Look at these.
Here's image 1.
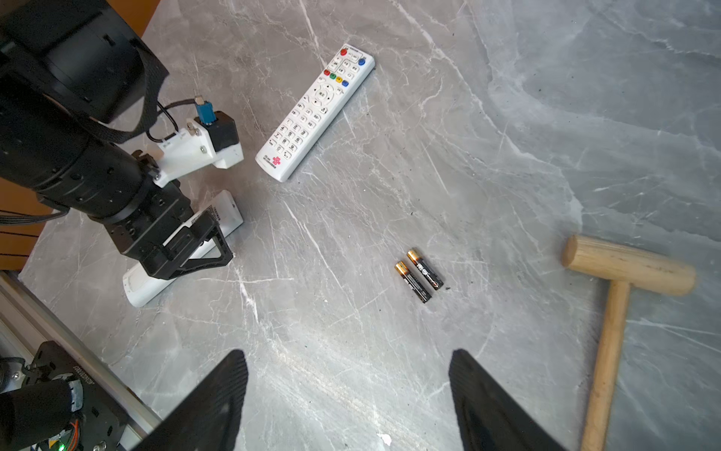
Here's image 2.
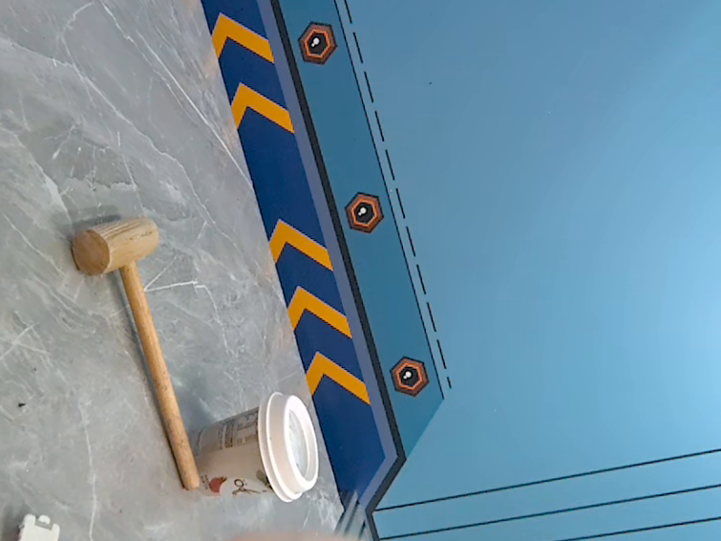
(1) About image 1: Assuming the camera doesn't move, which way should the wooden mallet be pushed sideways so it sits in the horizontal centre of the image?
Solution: left
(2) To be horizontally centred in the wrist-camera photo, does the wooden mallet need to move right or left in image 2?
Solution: right
